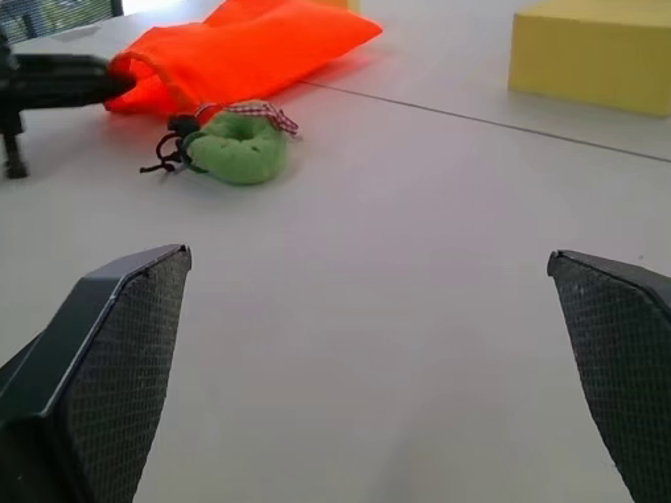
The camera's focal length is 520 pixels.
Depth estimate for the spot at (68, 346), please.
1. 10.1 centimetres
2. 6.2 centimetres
2
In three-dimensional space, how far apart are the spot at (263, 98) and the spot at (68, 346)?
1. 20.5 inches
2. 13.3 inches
2
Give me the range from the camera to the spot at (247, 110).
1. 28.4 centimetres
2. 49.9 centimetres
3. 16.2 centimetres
1
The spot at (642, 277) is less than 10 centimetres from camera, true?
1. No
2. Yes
2
